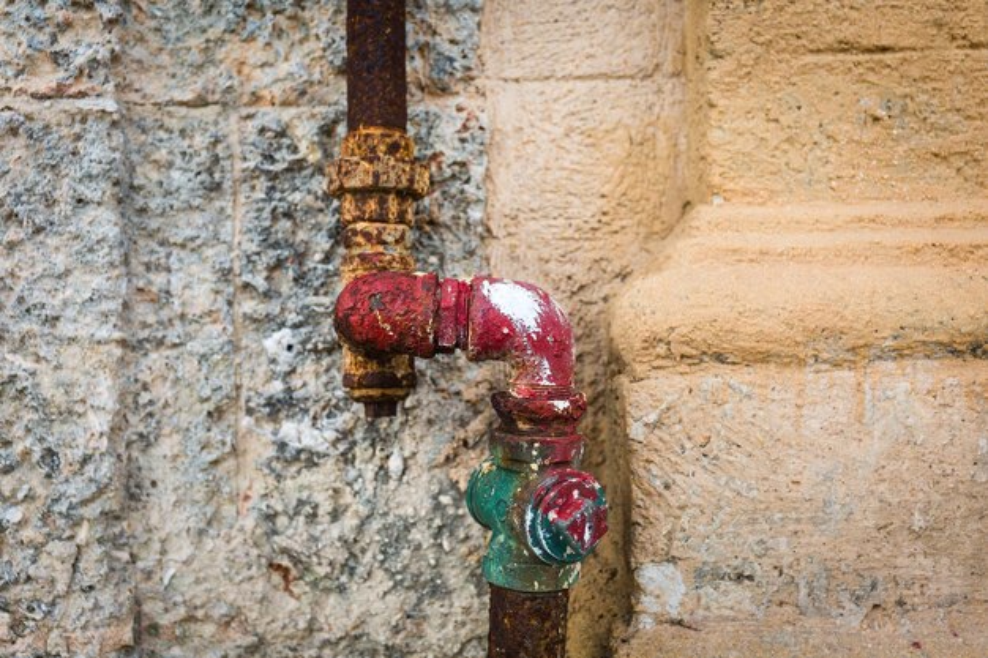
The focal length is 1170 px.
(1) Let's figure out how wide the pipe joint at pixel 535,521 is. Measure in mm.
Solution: 71 millimetres or so.
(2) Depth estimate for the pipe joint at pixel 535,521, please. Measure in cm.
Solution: About 60.5 centimetres.
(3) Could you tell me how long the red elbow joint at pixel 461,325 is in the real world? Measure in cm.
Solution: Around 12.8 centimetres, longest side.
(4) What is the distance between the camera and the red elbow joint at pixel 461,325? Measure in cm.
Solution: Roughly 62.6 centimetres from the viewpoint.
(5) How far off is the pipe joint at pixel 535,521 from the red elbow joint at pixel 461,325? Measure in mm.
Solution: About 111 millimetres.
